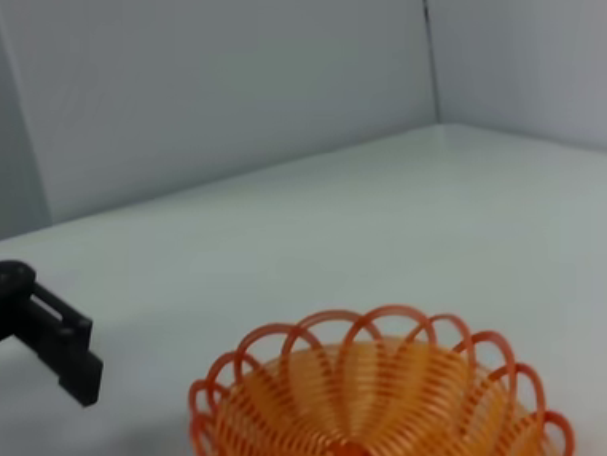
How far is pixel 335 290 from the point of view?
1.892 ft

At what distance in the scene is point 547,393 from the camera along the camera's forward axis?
0.421 metres

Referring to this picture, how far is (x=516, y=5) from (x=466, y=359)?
51.1cm

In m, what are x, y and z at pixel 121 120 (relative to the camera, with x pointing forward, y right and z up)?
(0.864, -0.164, 0.097)

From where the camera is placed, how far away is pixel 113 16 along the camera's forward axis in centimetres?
84.0

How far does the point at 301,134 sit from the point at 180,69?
0.137m

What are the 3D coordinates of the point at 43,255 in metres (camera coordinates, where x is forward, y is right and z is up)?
(0.751, -0.204, -0.022)

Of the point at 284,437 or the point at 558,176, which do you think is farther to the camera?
the point at 558,176

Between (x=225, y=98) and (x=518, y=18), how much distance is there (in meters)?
0.269

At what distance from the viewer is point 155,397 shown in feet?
1.570

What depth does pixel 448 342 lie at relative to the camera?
0.480 meters

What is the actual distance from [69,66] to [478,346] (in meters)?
0.509

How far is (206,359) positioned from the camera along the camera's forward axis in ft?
1.683

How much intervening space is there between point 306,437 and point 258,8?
0.570 m

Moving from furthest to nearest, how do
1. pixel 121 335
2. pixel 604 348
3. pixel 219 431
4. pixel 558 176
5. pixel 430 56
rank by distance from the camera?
pixel 430 56 > pixel 558 176 > pixel 121 335 > pixel 604 348 > pixel 219 431

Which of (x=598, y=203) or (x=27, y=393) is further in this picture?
(x=598, y=203)

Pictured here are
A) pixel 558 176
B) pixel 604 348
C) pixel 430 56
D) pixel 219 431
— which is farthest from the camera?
pixel 430 56

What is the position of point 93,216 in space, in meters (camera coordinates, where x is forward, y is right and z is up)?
(0.854, -0.188, 0.011)

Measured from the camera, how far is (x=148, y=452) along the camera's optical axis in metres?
0.428

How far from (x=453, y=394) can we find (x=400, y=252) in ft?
0.787

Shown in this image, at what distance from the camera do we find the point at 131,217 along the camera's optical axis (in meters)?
0.822

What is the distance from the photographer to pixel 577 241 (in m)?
0.590

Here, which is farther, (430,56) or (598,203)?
(430,56)
